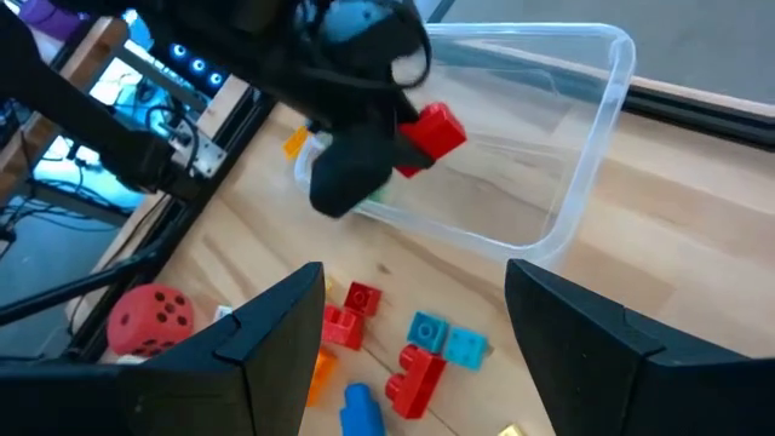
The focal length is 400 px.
[INFO] estimated width of the block at 426,334: 0.036 metres
[INFO] point-to-point distance the smooth white plastic bin at 528,79–the red dotted die at 151,314: 0.578 metres
